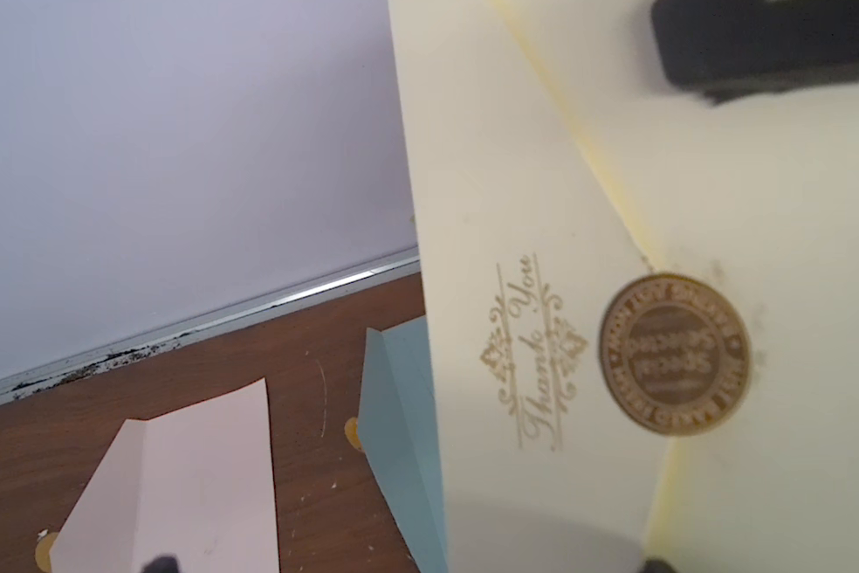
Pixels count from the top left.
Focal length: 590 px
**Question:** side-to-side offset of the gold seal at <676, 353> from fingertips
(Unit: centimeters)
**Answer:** right: 4.3

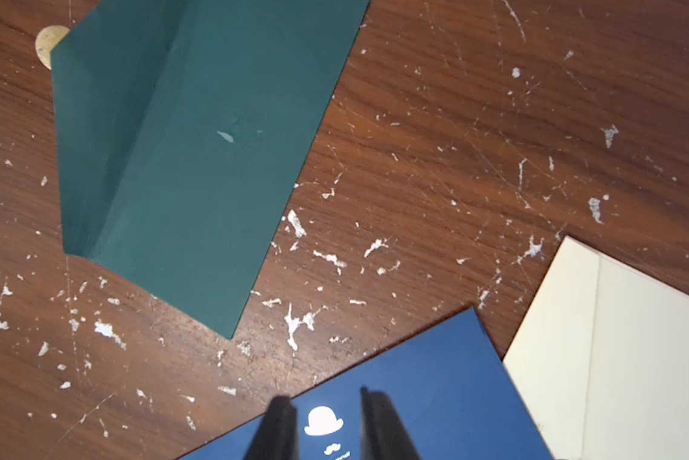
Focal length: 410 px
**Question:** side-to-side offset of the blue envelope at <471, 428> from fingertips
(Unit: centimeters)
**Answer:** right: 9.2

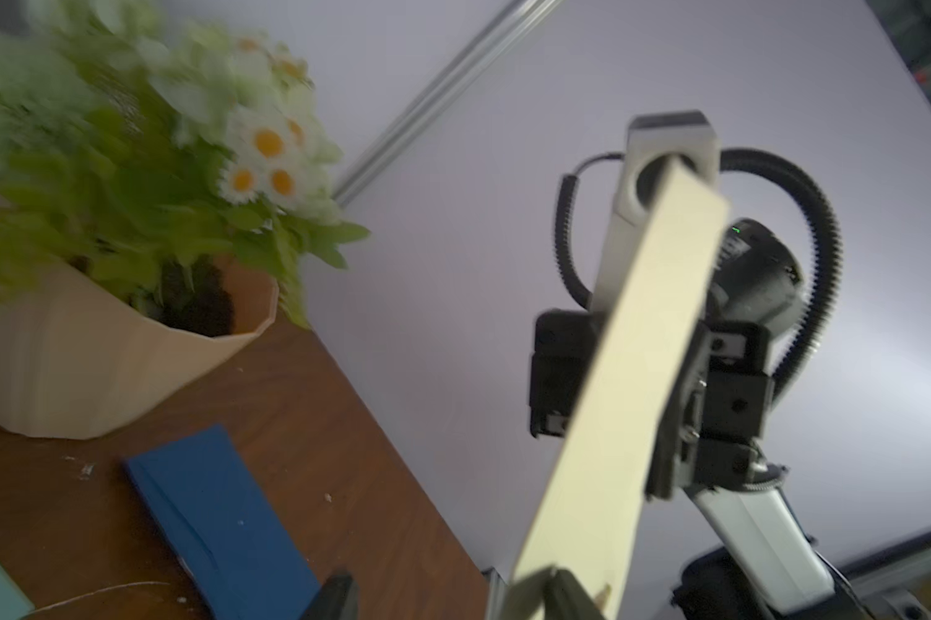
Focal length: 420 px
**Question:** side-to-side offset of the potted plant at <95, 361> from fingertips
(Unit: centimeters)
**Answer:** left: 23.8

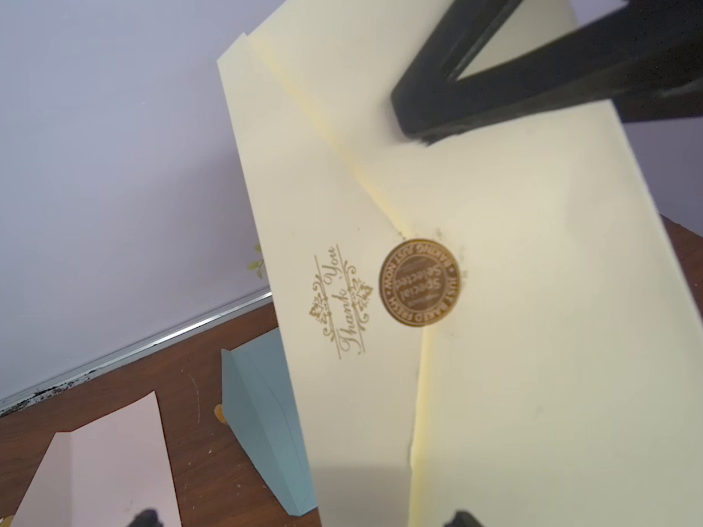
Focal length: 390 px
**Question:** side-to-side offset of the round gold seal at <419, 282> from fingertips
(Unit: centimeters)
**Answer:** right: 3.7

